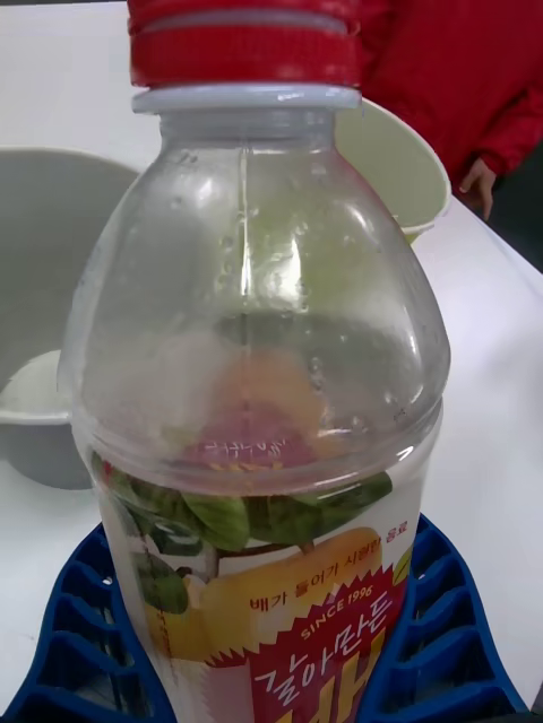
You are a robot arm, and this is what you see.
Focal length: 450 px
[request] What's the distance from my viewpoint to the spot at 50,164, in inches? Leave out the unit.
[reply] 11.8
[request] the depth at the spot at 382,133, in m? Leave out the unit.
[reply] 0.485
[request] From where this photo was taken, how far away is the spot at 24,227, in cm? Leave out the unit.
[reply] 32.9
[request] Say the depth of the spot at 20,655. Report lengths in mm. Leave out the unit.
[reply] 338
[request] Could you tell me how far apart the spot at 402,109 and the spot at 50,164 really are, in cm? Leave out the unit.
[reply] 84.5
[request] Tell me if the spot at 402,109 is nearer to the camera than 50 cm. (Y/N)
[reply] N
